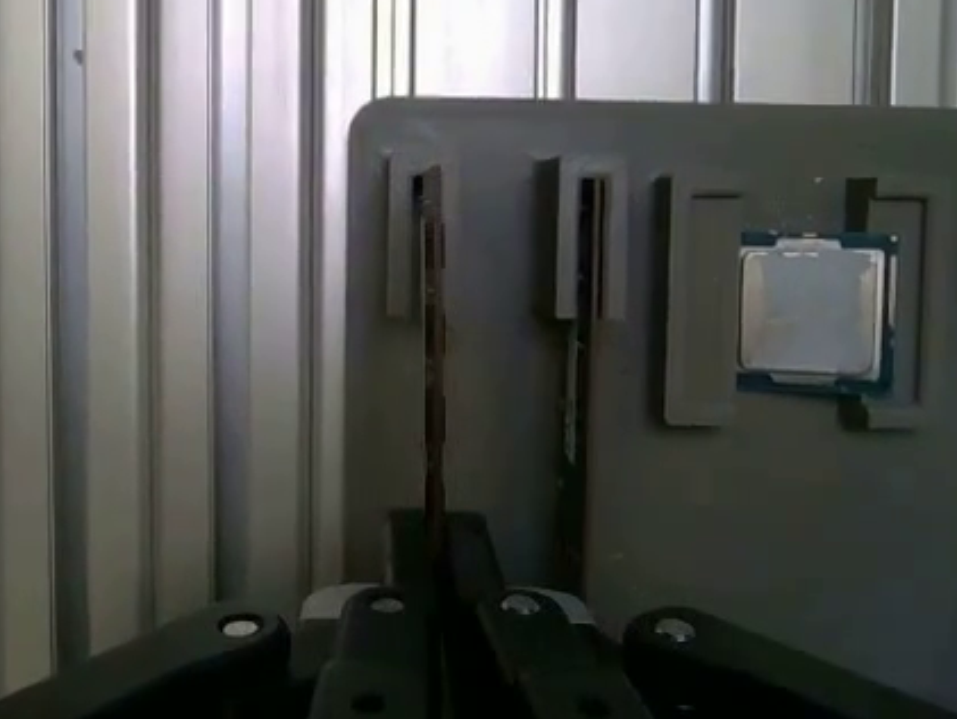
Someone directly in front of the camera, looking back at it, wants to face the processor chip at column 814, row 294. Should they turn right or left? left
Would pulling the processor chip at column 814, row 294 to the right bring it closer to the centre of the photo? no
